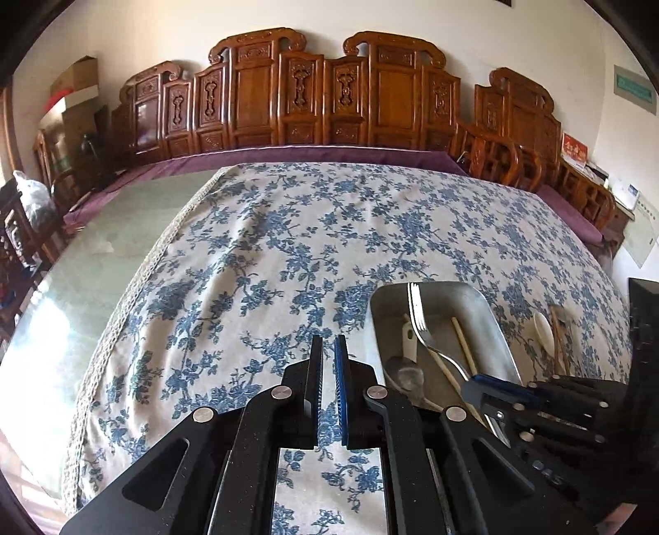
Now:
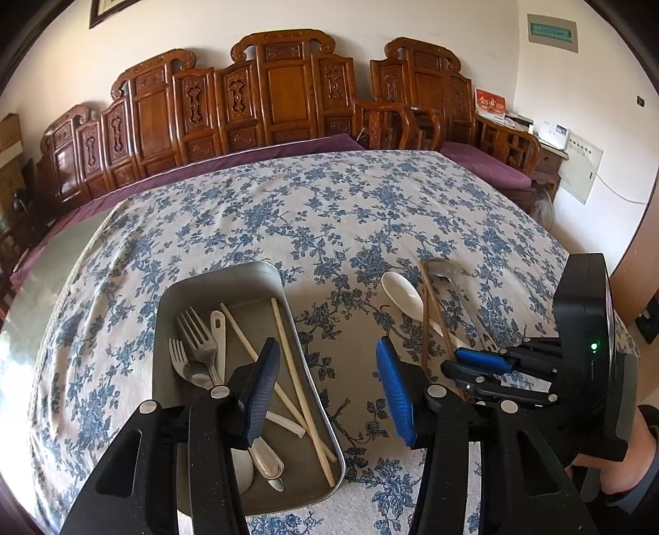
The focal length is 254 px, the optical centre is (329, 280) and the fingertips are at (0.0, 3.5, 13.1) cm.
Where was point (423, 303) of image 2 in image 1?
[554, 342]
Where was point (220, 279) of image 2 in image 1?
[423, 291]
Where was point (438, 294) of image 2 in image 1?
[561, 337]
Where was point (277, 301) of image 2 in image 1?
[458, 320]
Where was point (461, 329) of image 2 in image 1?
[572, 368]
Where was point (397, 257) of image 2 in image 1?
[532, 298]
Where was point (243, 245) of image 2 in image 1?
[407, 253]
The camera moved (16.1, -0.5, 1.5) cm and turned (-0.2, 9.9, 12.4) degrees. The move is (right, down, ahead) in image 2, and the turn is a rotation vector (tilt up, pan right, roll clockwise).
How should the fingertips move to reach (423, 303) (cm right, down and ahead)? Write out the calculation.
In image 1: (554, 342)
Lens distortion: too large to triangulate
Depth by eye: about 26.0 cm
Right of the camera: about 10.2 cm
Down from the camera: about 2.5 cm
From the fingertips = (right, down, depth) - fingertips = (10.2, 2.5, 26.0) - (0.0, 3.5, 13.1) = (10.2, -1.0, 12.9) cm
Would closing now pinch that exact spot? no
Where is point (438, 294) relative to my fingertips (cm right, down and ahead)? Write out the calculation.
In image 1: (561, 337)
Lens distortion: too large to triangulate
Depth by eye: about 27.6 cm
Right of the camera: about 12.6 cm
Down from the camera: about 1.7 cm
From the fingertips = (right, down, depth) - fingertips = (12.6, 1.7, 27.6) - (0.0, 3.5, 13.1) = (12.6, -1.8, 14.5) cm
Would closing now pinch that exact spot? no
